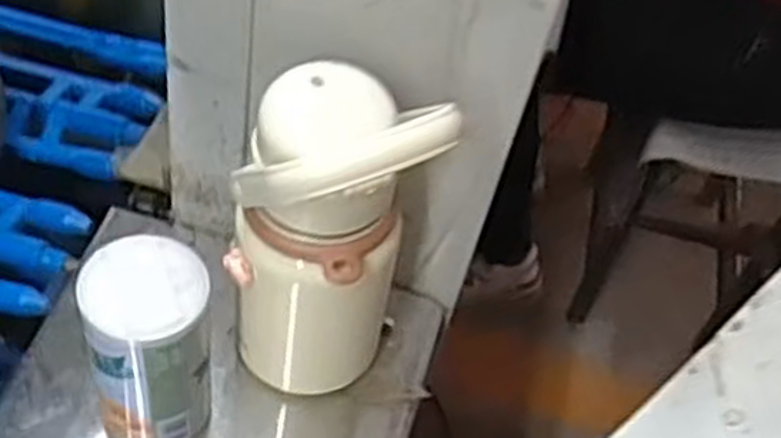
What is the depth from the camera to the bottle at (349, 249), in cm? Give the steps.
Opposite edges: (373, 74), (258, 382)
True size across the line of sight ≈ 17.6 cm
Apparent size = √((373 − 258)² + (382 − 74)²) = 329 px
Focal length ≈ 1020 px
Depth = focal length × true size / apparent size = 1020 × 17.6 / 329 = 54.6 cm
